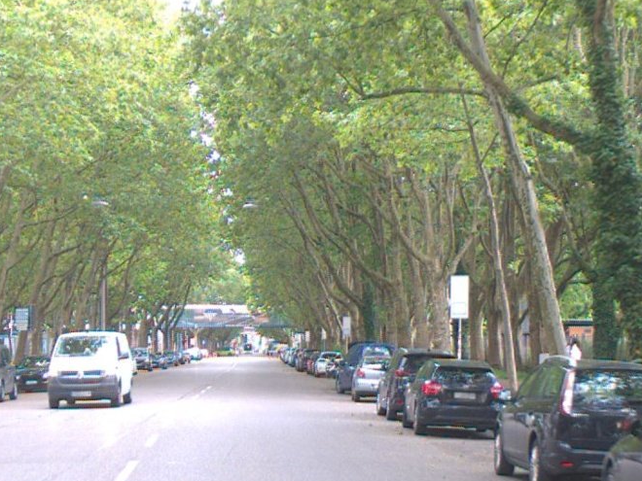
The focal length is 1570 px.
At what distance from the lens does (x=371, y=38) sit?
36468mm

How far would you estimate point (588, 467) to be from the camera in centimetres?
1739

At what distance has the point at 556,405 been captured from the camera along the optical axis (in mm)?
17338

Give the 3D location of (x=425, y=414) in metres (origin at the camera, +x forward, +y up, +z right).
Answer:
(29.69, -3.15, 1.99)

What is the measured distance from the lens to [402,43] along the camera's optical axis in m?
35.9

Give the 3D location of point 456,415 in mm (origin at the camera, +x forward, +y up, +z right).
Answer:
(29684, -3161, 2571)

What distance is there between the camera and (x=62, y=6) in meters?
43.5

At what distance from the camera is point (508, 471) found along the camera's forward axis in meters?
20.4

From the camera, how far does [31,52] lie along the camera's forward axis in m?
45.2

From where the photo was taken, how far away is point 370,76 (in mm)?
38119

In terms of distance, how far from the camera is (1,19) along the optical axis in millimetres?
45357
